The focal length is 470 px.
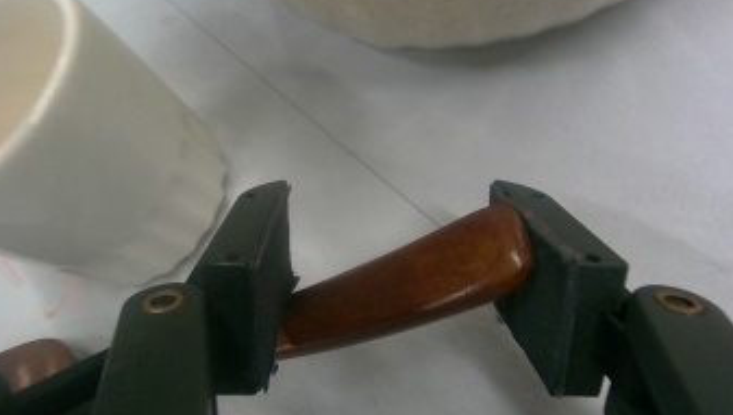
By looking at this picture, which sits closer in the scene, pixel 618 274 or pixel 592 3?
pixel 618 274

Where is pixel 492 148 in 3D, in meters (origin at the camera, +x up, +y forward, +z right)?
(0.017, 0.134, 0.035)

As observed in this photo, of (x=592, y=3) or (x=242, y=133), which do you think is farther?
(x=242, y=133)

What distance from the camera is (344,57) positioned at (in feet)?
0.53

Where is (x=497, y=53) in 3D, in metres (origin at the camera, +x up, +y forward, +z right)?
(0.048, 0.145, 0.040)

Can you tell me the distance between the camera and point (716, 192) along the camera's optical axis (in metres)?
0.12

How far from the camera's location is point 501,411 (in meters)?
0.11

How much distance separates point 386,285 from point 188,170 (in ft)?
0.24

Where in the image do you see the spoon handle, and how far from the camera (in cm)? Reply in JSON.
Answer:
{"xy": [410, 277], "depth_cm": 8.4}

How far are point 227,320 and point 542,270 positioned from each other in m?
0.05

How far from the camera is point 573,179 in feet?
0.41

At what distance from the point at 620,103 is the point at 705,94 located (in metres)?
0.02

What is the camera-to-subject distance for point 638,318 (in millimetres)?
67

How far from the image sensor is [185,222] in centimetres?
13.4

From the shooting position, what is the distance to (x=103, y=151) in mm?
101

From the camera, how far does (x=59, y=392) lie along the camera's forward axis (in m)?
0.06

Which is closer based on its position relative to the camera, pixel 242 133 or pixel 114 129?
pixel 114 129
